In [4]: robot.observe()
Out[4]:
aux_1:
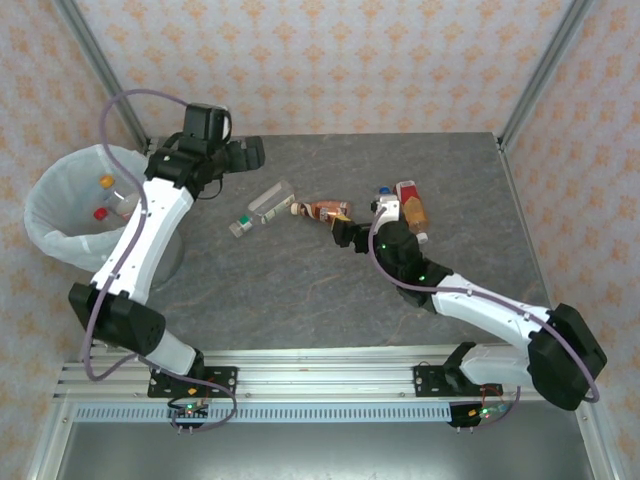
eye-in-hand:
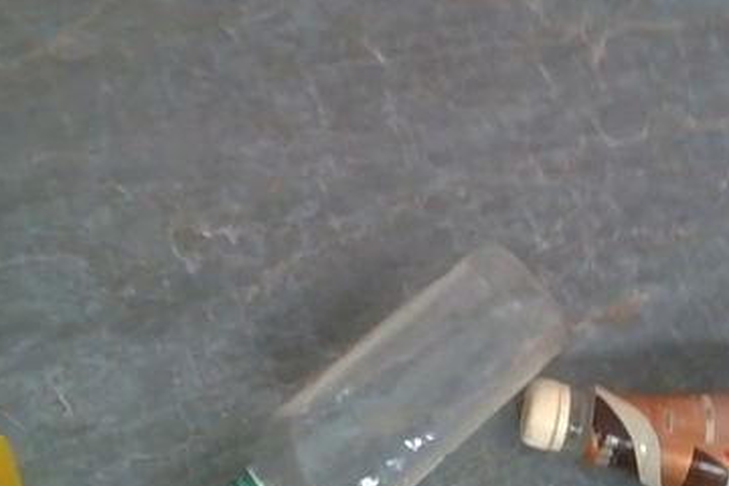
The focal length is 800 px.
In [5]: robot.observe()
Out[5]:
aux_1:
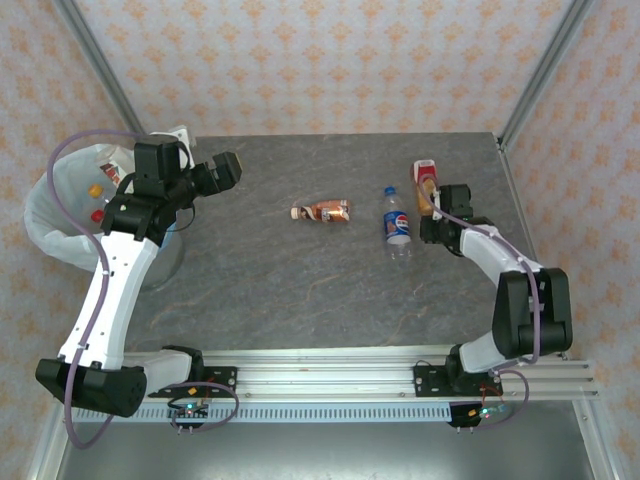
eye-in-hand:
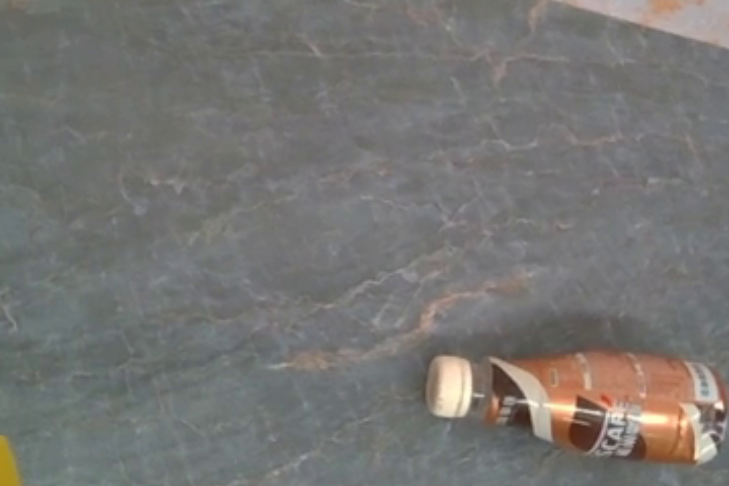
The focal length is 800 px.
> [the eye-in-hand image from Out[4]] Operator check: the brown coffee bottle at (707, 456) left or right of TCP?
right
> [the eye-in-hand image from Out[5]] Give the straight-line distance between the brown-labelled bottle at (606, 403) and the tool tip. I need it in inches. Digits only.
14.1
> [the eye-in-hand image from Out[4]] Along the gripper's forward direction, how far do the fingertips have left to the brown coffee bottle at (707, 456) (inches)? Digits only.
7.7
